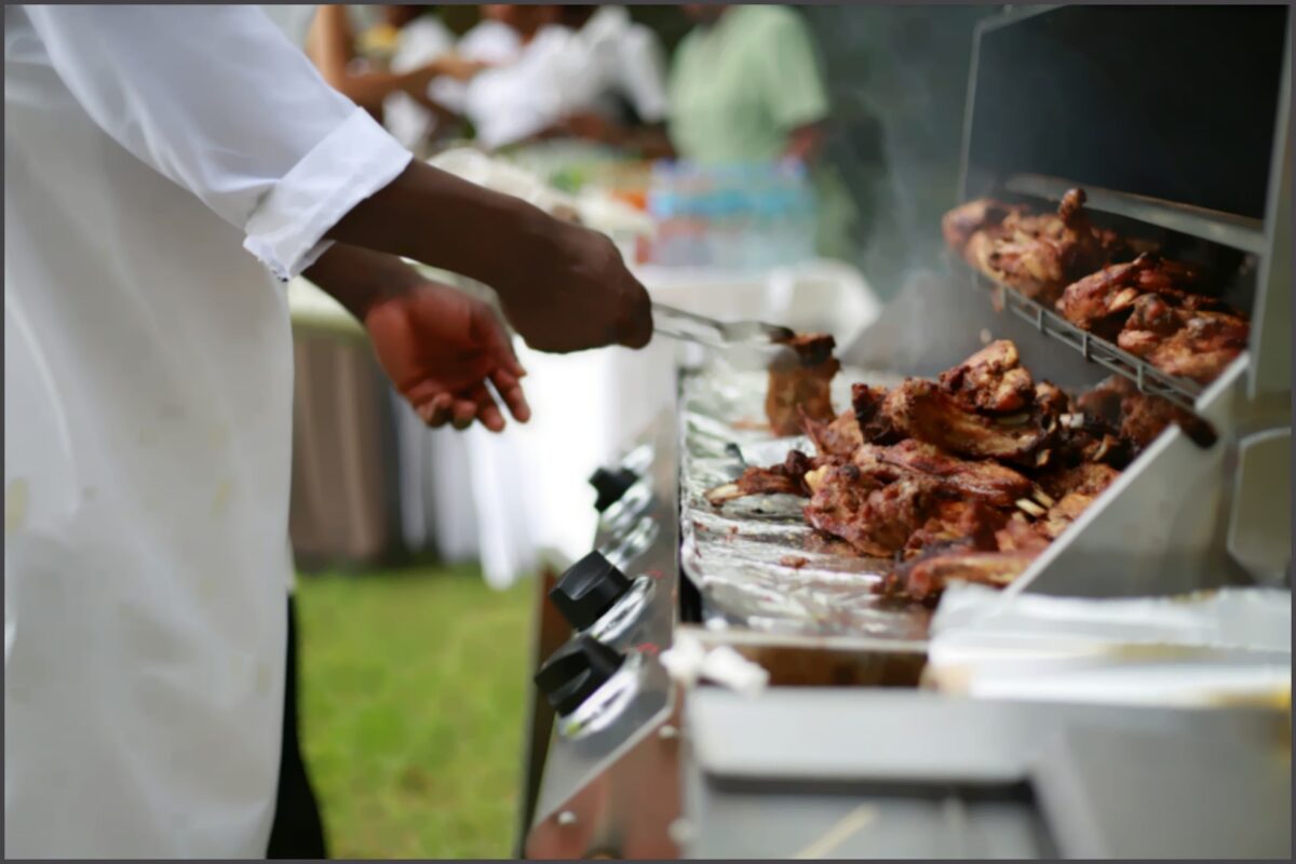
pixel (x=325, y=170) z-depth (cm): 103
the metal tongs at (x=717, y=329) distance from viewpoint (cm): 137
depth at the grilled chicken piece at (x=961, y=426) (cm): 114
